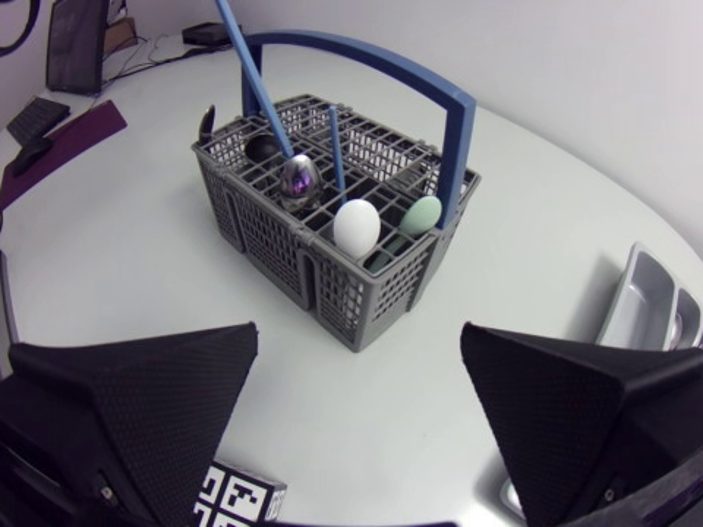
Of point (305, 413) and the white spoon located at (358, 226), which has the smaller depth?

white spoon located at (358, 226)

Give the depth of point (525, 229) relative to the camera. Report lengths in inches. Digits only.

15.5

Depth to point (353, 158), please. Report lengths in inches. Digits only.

10.1

